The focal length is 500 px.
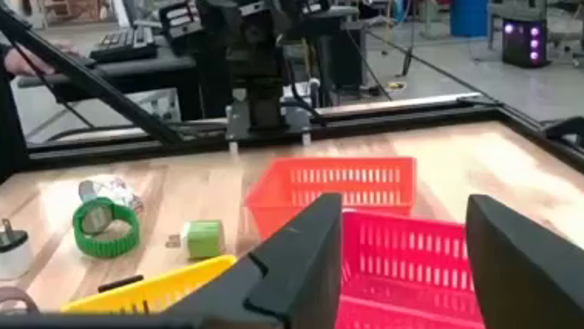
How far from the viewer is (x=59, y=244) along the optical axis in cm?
54.5

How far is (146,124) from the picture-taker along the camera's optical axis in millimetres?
746

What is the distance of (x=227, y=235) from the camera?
523mm

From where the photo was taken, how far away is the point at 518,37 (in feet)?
12.955

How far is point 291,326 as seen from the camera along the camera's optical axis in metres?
0.066

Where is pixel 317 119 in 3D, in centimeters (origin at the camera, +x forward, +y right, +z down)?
(77.8, 4.1, -7.0)

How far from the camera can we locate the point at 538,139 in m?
0.650

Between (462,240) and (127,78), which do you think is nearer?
(462,240)

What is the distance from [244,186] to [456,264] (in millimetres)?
312

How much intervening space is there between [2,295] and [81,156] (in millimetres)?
375

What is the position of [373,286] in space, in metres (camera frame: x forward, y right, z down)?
(0.416, 0.068, 0.100)

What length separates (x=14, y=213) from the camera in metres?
0.626

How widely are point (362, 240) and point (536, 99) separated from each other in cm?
330.2

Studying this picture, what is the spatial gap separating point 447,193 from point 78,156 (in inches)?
20.54

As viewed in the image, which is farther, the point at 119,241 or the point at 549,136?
the point at 549,136

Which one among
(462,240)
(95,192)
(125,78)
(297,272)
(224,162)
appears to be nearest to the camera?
(297,272)

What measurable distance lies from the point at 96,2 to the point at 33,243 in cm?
365.8

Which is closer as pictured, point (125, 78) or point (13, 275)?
point (13, 275)

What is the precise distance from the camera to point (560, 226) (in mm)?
458

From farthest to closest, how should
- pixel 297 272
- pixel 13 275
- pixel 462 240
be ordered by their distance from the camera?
pixel 13 275
pixel 462 240
pixel 297 272

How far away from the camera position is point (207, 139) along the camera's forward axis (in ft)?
2.484

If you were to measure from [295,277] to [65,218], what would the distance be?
1.917 ft

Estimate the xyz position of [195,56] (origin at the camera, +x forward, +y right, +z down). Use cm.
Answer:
(122.6, -22.7, -26.0)
